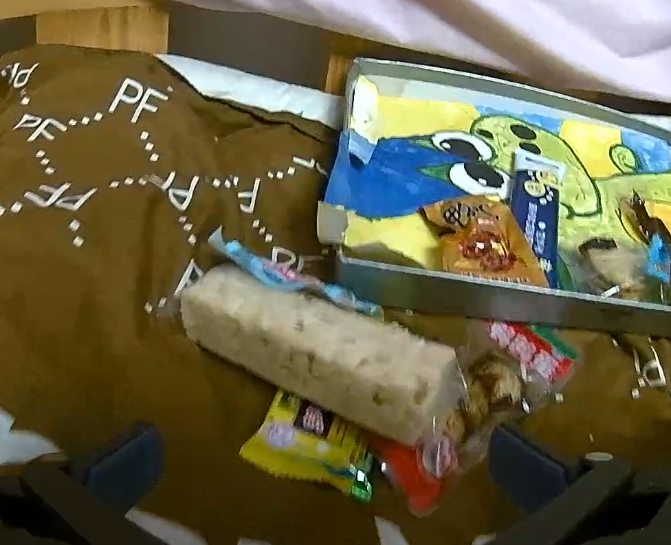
> the camera and the spot at pixel (253,34) less than 50 centimeters apart?
Yes.
> How far into the scene is the spot at pixel (335,538), counting from the camera? No need to be exact.
18 centimeters.
> how much further is the spot at pixel (578,338) than the spot at pixel (377,352) from the cam
No need to be exact.
8 centimeters.
> what is distance between the spot at pixel (377,352) and the spot at pixel (578,338)
No need to be exact.
16 centimeters.
